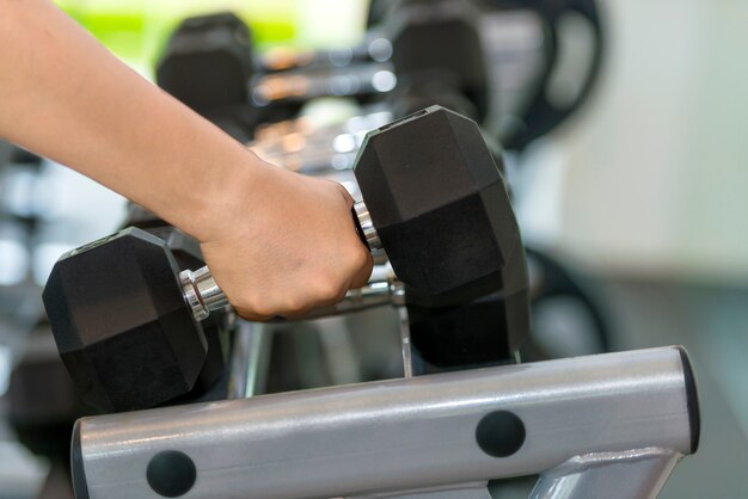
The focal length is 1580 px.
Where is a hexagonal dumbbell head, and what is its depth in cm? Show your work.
Location: (439, 207)
Edge pixels: (405, 118), (474, 297)
Size in the image = √((474 − 405)² + (297 − 118)²) = 192 px
Real size ≈ 10.2 cm
Depth = focal length × real size ÷ size in the image = 1580 × 10.2 ÷ 192 = 83.9 cm
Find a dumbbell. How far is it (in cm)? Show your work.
Location: (398, 215)
Edge pixels: (57, 344), (502, 190)
Size in the image = √((502 − 57)² + (344 − 190)²) = 471 px
Real size ≈ 25.0 cm
Depth = focal length × real size ÷ size in the image = 1580 × 25.0 ÷ 471 = 83.9 cm
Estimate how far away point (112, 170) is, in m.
0.803
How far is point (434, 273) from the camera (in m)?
0.841
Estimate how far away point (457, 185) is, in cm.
82.7
